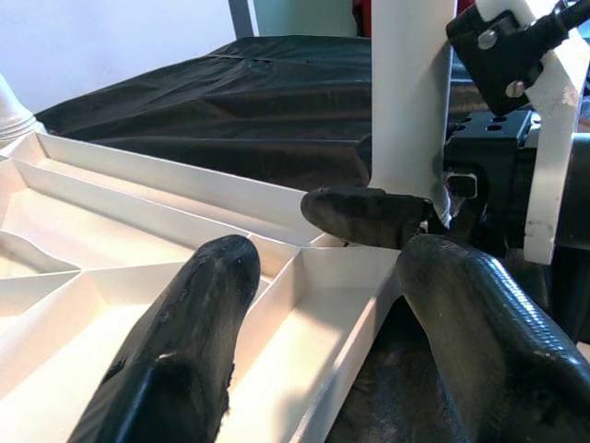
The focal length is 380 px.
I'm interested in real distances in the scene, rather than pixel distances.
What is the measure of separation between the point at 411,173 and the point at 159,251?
17.3cm

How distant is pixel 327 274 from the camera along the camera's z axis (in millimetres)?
207

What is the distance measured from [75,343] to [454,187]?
205 mm

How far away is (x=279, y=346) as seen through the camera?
187 mm

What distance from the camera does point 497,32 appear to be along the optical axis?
0.127 meters

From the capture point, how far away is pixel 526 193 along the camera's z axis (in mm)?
143

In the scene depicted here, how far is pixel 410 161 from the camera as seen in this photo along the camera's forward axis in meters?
0.190

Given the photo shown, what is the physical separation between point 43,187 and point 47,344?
0.651ft

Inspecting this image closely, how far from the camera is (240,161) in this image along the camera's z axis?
0.335 metres

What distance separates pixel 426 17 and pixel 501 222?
92 millimetres

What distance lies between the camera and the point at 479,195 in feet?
0.512

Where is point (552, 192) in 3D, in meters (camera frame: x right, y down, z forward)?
(0.090, -0.011, 0.132)

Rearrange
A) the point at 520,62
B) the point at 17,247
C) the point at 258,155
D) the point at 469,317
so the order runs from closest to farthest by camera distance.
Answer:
the point at 469,317 < the point at 520,62 < the point at 17,247 < the point at 258,155

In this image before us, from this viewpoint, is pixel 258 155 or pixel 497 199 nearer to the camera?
pixel 497 199

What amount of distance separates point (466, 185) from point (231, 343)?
0.121 m

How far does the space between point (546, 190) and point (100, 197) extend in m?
0.297

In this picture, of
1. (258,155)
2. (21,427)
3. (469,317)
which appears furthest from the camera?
(258,155)

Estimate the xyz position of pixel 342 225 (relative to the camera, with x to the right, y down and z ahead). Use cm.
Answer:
(2.2, 0.2, 18.9)

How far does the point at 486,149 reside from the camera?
14.6 centimetres

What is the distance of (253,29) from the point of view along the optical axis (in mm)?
888

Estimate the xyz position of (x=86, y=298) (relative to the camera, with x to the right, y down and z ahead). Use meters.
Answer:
(-0.127, 0.045, 0.221)

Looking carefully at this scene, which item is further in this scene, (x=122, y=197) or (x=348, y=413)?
(x=122, y=197)

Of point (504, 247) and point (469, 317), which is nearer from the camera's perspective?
point (469, 317)
